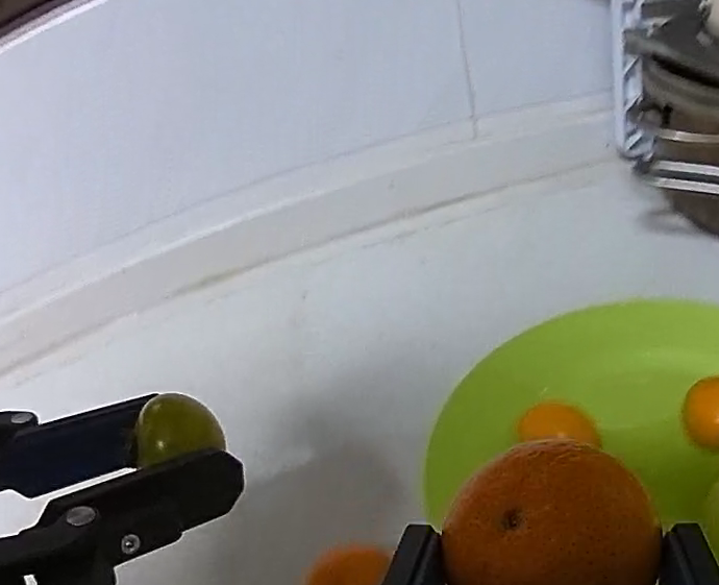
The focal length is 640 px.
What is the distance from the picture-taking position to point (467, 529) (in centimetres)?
10.5

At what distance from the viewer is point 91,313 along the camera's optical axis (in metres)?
0.515

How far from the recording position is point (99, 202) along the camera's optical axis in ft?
1.604

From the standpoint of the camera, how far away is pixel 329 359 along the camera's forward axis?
40.2 centimetres

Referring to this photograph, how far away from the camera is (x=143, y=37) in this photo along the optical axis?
431 mm

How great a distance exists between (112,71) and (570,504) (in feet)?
1.494

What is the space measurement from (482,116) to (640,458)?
1.070ft

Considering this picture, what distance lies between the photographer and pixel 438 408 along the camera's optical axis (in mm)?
342

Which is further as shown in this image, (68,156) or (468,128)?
(468,128)

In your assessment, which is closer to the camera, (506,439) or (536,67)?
(506,439)

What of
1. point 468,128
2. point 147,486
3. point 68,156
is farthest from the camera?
point 468,128

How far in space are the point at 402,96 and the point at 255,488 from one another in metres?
0.311

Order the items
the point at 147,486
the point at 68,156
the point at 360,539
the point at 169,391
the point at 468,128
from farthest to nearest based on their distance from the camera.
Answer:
1. the point at 468,128
2. the point at 68,156
3. the point at 169,391
4. the point at 360,539
5. the point at 147,486

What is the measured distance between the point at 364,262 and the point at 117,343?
210mm

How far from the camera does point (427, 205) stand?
52.1 centimetres

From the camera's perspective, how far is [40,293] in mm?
511

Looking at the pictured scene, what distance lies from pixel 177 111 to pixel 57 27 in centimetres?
12.1

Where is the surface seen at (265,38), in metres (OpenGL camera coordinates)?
(-0.079, 0.185, -0.448)

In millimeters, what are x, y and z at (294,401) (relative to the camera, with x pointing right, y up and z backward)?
(-40, -63, -378)

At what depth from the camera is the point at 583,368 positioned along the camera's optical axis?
32.1 cm

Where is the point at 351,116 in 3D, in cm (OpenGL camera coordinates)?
(-1.1, 13.6, -49.1)

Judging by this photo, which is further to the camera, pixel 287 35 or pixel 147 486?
pixel 287 35

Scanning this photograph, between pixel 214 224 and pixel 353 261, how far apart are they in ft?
0.392
